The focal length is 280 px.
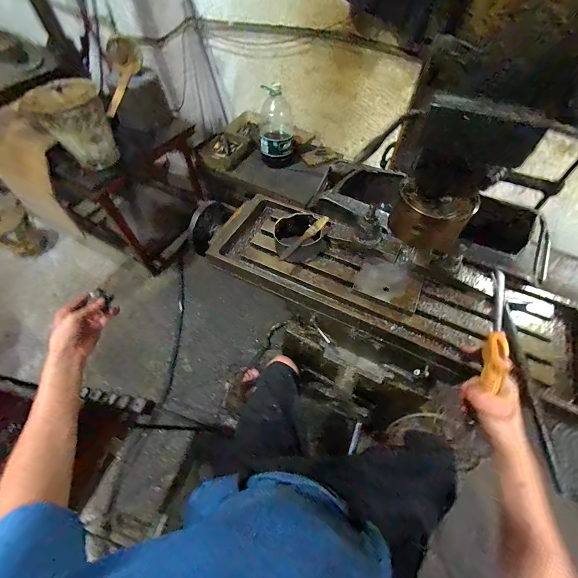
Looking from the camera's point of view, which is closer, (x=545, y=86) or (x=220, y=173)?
(x=545, y=86)

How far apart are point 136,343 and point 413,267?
5.162ft

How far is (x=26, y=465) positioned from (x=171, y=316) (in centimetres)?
135.4

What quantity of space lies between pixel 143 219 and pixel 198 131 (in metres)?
0.771

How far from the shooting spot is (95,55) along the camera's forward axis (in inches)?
69.05

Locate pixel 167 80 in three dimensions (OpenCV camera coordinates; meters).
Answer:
(-0.754, -1.293, 1.718)

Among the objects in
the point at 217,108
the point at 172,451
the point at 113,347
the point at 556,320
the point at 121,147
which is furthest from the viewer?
the point at 217,108

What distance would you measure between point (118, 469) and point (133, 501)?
0.445 feet

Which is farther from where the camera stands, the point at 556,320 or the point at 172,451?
the point at 172,451

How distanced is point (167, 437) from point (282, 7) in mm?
2212

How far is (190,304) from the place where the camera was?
5.136 ft

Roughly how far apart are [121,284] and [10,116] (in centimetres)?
86.6

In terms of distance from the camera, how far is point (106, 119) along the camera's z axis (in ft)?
3.479

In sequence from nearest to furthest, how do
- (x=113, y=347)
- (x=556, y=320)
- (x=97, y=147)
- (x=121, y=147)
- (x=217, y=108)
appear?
(x=556, y=320), (x=97, y=147), (x=121, y=147), (x=113, y=347), (x=217, y=108)

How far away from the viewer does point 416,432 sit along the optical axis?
26.64 inches

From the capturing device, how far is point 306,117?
5.540ft

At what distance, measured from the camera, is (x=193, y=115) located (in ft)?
6.261

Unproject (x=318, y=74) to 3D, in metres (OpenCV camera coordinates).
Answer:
(0.164, -1.187, 1.531)

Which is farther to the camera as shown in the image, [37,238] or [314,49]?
[37,238]

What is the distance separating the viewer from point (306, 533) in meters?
0.328

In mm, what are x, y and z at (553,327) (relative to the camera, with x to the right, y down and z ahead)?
(545, 80, 570)

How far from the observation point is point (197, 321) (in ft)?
4.876

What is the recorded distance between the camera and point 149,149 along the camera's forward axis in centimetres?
144.9
